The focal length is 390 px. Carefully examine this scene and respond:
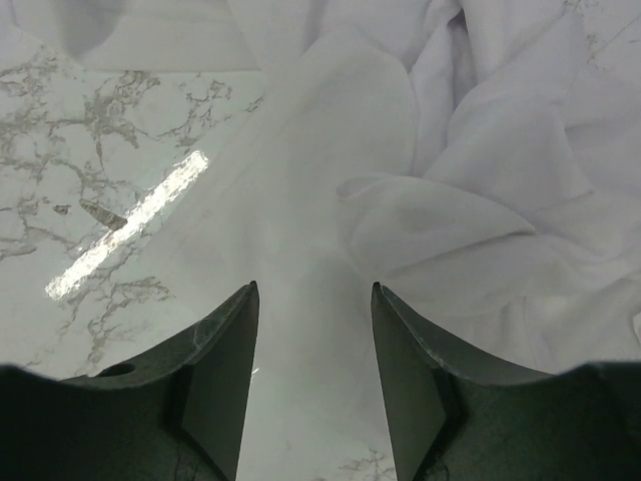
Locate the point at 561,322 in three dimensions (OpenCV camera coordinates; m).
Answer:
(0.140, 0.047, 0.224)

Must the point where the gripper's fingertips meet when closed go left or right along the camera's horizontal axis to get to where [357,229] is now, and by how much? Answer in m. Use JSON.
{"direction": "right", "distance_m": 0.023}

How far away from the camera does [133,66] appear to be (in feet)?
0.662

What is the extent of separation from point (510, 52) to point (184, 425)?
235mm

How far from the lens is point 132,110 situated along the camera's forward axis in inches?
8.02

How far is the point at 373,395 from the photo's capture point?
0.723 ft

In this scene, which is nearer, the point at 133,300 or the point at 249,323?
the point at 249,323

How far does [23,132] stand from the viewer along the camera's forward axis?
0.201m

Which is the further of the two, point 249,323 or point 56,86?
point 56,86

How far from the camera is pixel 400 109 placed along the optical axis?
21.1 centimetres

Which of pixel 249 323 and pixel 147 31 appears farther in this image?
pixel 147 31

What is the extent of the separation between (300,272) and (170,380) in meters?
0.148

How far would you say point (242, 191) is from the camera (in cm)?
20.8

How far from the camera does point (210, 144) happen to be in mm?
207

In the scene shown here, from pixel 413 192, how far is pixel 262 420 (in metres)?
0.151

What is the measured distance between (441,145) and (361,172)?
0.047m

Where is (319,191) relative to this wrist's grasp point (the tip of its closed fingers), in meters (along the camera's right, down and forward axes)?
(0.003, -0.047, 0.062)

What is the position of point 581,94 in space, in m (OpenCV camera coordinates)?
(0.147, -0.082, 0.216)

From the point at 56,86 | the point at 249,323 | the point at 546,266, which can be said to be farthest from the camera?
the point at 546,266

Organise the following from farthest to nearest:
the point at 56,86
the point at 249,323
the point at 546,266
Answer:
1. the point at 546,266
2. the point at 56,86
3. the point at 249,323

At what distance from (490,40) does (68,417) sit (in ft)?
0.799

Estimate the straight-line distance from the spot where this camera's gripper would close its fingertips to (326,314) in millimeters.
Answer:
70

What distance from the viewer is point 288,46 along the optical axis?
0.675 feet

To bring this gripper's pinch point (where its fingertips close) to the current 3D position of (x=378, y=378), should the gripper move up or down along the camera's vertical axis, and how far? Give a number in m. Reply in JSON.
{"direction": "down", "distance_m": 0.056}

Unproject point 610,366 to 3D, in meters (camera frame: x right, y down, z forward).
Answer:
(0.026, 0.011, 0.034)

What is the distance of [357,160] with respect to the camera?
0.211 meters

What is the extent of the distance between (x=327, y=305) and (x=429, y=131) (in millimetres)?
110
